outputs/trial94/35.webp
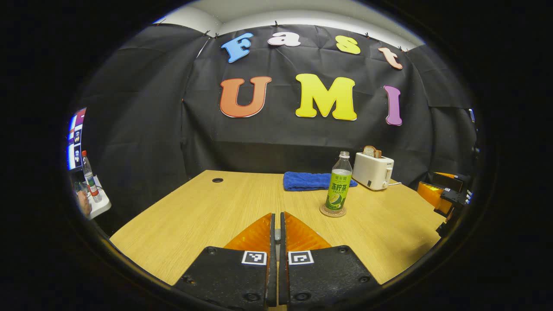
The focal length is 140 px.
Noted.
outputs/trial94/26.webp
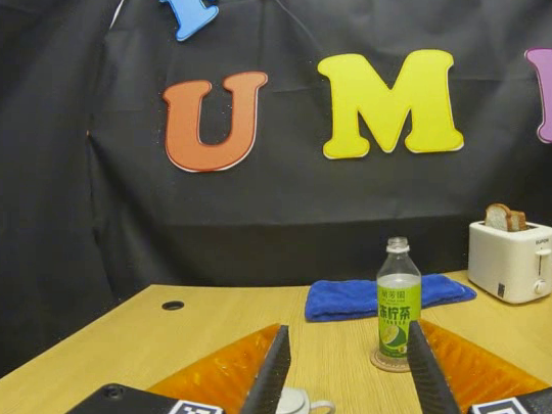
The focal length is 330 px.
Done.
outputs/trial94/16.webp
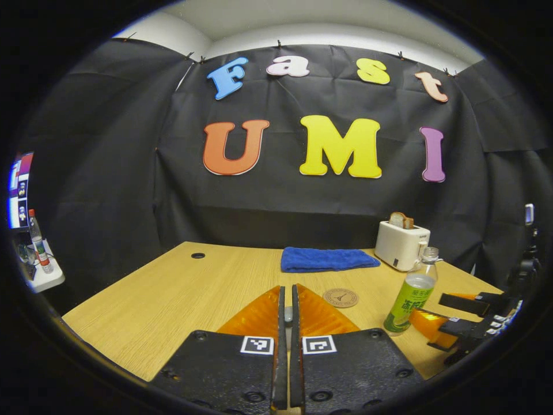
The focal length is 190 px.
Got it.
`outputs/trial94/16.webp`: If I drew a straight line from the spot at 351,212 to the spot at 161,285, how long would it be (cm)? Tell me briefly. Estimated: 72.4 centimetres.
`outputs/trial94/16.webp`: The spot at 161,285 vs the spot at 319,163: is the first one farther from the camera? No.
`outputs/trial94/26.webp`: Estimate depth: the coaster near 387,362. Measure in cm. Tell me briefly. Looks like 40.4 centimetres.
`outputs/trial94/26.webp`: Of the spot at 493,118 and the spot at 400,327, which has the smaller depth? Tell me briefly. The spot at 400,327 is nearer the lens.
